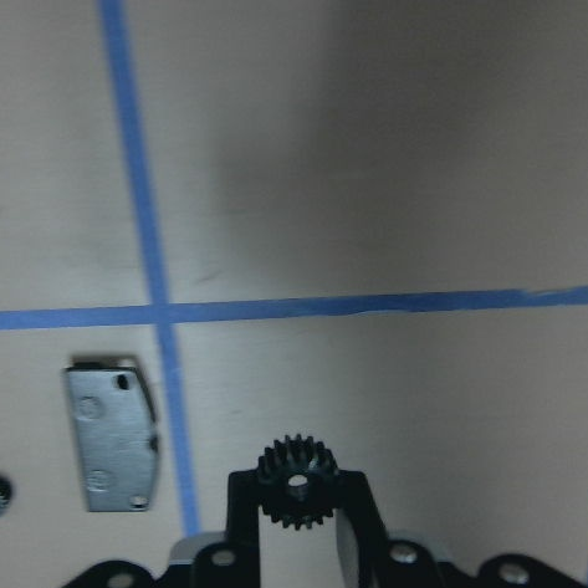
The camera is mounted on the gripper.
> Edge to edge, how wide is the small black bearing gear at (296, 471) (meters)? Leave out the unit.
0.021
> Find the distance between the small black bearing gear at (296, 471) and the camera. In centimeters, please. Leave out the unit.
15.0
